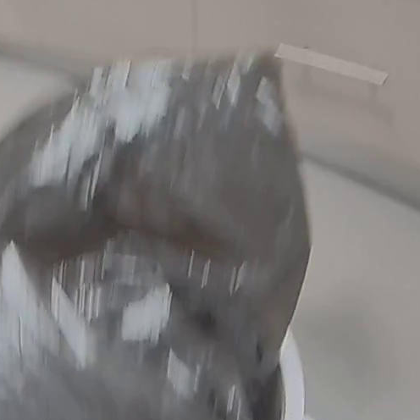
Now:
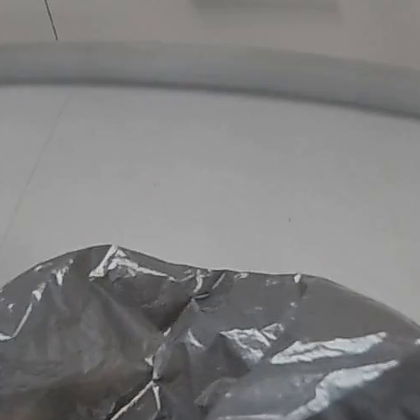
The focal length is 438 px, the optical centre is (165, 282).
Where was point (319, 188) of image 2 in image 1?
[345, 247]
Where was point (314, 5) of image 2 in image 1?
[376, 109]
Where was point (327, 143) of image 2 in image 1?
[367, 219]
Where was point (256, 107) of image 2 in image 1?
[324, 177]
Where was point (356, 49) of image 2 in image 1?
[403, 150]
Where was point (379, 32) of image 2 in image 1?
out of view
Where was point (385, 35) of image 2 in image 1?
out of view
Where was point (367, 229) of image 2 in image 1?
[368, 288]
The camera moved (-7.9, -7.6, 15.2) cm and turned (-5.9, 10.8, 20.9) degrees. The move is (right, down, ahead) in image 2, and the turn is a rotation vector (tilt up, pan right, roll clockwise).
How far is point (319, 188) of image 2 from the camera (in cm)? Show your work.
Same point in image 1: (345, 247)
Lens distortion: too large to triangulate
Depth by eye ≈ 49.6 cm
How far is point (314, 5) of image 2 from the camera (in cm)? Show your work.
Same point in image 1: (376, 109)
Lens distortion: too large to triangulate
Depth by eye ≈ 39.3 cm
